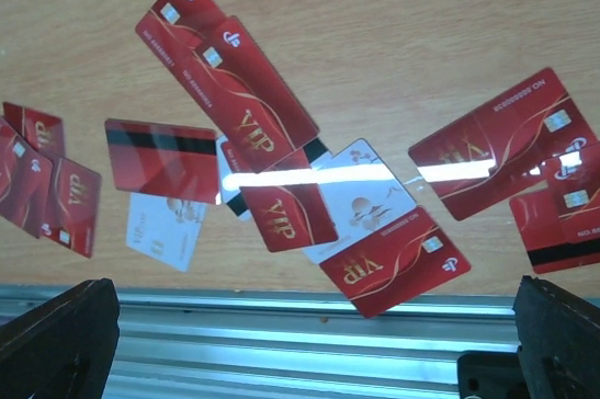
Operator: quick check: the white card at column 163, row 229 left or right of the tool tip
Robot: left
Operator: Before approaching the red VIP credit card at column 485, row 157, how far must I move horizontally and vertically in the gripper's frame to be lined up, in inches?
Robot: right 3.7 inches, down 1.4 inches
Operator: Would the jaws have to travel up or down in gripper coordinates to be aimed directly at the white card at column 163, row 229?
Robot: down
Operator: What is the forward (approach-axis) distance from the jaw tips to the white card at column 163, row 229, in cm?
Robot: 19.1 centimetres
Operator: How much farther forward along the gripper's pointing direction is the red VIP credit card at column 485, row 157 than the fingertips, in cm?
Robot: 14.2 centimetres
